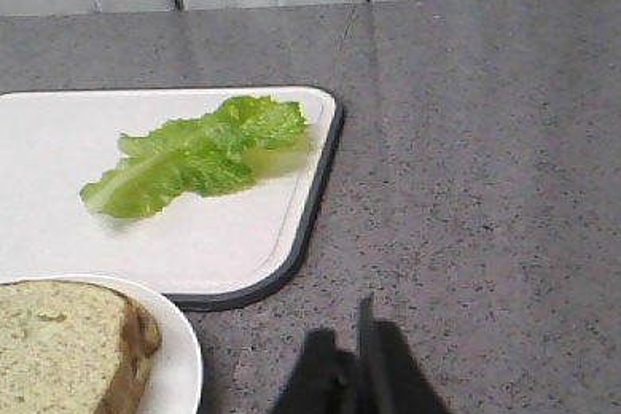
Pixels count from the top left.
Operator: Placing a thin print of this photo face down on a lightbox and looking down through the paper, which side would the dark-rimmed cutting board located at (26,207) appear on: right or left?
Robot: right
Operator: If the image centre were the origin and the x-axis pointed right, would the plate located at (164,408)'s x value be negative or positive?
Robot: negative
